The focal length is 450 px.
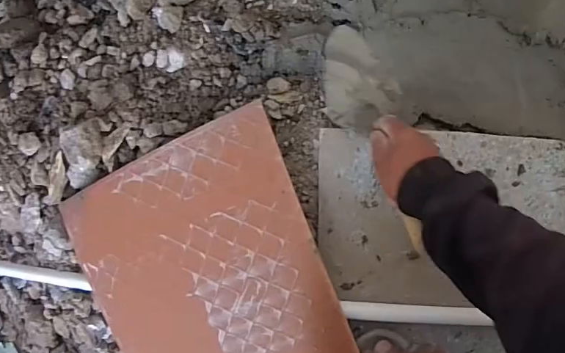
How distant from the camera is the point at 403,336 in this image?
51.9cm

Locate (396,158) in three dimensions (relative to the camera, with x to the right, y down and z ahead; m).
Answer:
(0.109, -0.018, 0.425)

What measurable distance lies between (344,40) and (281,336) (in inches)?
14.11

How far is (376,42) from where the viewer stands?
519 millimetres

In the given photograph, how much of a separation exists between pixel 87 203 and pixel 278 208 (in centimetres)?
25.1

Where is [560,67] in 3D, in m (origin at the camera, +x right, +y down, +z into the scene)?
(0.337, -0.147, 0.475)

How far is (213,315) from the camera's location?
1.717 ft

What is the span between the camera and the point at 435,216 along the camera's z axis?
0.372m

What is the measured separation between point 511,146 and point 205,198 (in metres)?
0.366

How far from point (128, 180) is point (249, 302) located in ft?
0.680

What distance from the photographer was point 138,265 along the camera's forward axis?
0.537 meters

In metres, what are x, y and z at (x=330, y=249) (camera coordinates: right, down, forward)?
(0.057, 0.088, 0.539)

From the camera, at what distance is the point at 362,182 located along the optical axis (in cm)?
52.2

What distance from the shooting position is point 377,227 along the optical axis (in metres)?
0.524

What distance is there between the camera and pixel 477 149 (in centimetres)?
49.6

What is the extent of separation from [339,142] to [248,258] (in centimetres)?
17.0

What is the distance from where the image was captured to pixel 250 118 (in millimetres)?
508
